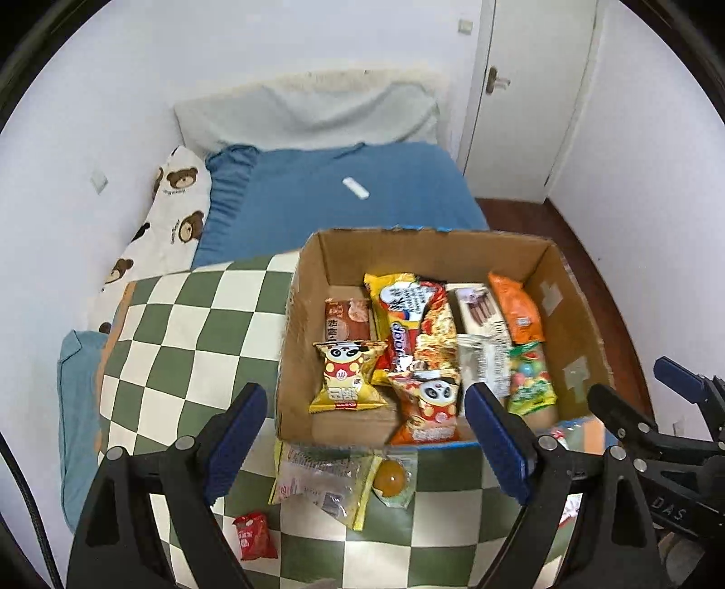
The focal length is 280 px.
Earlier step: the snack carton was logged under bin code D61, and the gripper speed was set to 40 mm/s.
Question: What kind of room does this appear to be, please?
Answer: A bedroom

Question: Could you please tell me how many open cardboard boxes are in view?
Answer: There is one open cardboard box.

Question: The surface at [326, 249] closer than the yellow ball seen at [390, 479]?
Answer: no

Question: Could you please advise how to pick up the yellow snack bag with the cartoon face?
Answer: Grip it gently by its crimped edge so that the contents aren't crushed.

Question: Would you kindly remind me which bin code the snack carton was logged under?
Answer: Bin code D61

